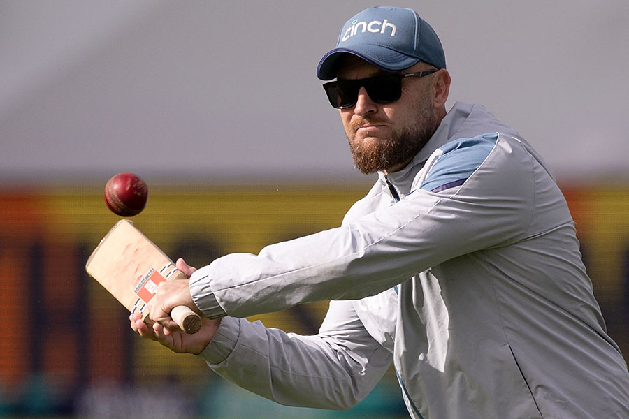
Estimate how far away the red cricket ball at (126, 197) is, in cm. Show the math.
Edges: (126, 172), (126, 217)
Actual size ≈ 7.1 cm
Size in pixels = 217 − 172 = 45 px
Focal length ≈ 7780 px
Distance from the camera = focal length × actual size / size in pixels = 7780 × 7.1 / 45 = 1227.5 cm
